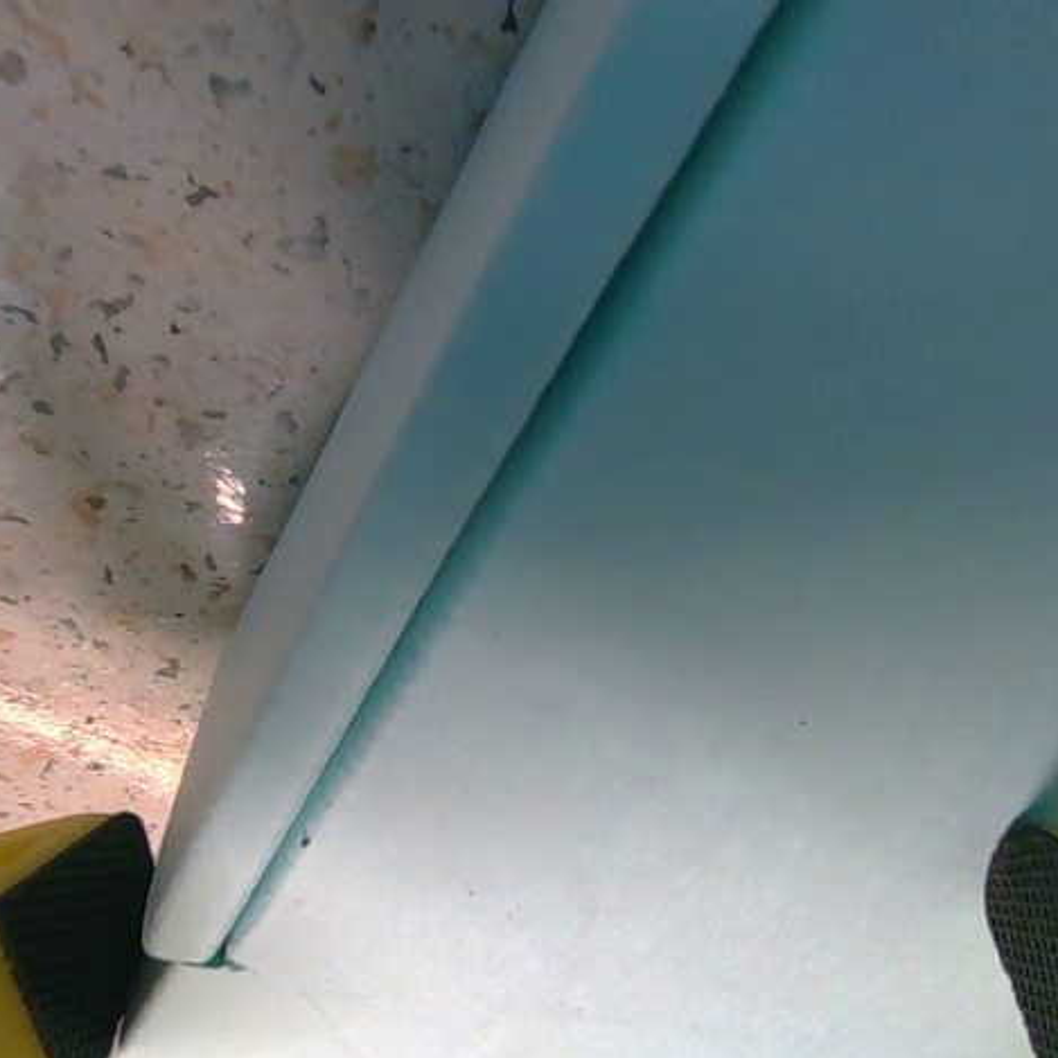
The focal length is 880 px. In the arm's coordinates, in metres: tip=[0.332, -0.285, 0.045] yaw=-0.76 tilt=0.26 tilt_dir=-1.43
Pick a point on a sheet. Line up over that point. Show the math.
Sheet: pixel (786, 565)
Going straight down, the gripper lands at: (571, 862)
Gap right in the picture ≈ 0.018 m
Gap up in the picture ≈ 0.038 m
Picture right, in the arm's axes = (cos(yaw), sin(yaw)) = (cos(-0.76), sin(-0.76)) = (0.725, -0.689)
Picture up, in the arm's axes = (-sin(yaw), cos(yaw)) = (0.689, 0.725)
Move = gap right × picture right + gap up × picture up = 0.018 × (0.725, -0.689) + 0.038 × (0.689, 0.725) = (0.039, 0.015) m
Goal = tip + move = (0.332, -0.285) + (0.039, 0.015) = (0.371, -0.270) m
Length of the move = √(0.039² + 0.015²) = 0.042 m
Lined up before the move (within 0.02 m)? 0.042 ≥ 0.02, so no
